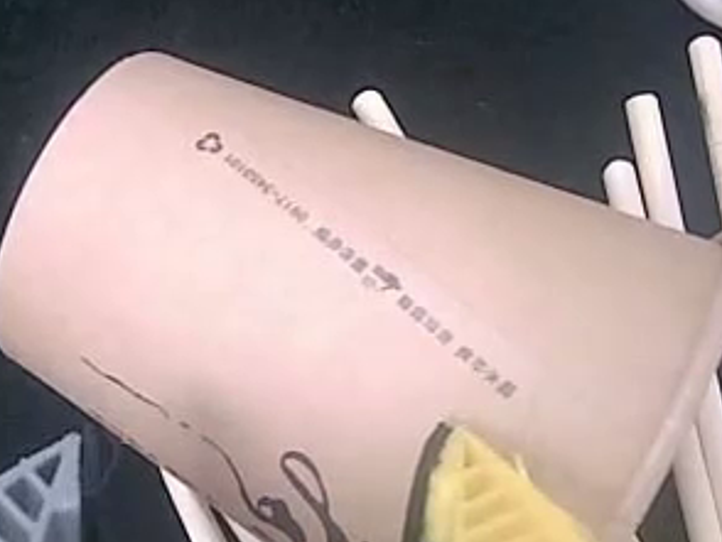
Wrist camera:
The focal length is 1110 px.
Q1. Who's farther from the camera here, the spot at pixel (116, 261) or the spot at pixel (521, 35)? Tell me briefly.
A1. The spot at pixel (521, 35), by depth.

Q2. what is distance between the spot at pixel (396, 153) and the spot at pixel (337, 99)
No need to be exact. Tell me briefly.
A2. Around 2 inches.

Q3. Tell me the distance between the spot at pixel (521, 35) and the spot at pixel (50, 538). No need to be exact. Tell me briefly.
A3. Around 5 inches, point to point.

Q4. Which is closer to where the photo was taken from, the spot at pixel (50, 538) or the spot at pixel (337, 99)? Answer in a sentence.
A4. The spot at pixel (50, 538) is the nearer one.

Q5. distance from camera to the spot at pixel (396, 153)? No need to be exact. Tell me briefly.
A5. Roughly 6 inches.

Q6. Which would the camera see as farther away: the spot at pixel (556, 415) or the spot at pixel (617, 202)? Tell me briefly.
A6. The spot at pixel (617, 202), by depth.

